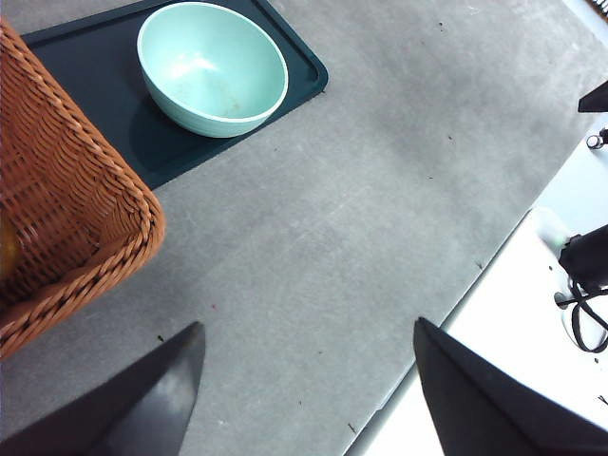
(1) What horizontal direction, left or right, takes the dark tray seen at (89, 52) to the bowl seen at (214, 70) in this picture?
Options: right | left
Solution: right
(2) Picture the gripper moving 200 millimeters forward the way it points: would its fingertips end up short of the dark tray seen at (89, 52)?
Options: No | Yes
Solution: Yes
(3) Which vertical direction, in this photo, should the gripper move to put distance between itself and the dark tray seen at (89, 52)?
Options: up | down
Solution: down
